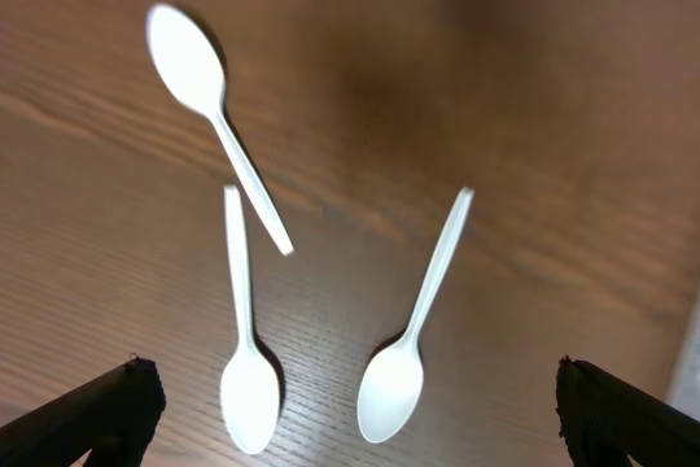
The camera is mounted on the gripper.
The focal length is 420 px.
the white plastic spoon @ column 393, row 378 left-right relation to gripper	right
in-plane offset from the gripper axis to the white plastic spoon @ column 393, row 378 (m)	right: 0.03, down: 0.13
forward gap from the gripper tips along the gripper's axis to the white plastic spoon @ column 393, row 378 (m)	0.13
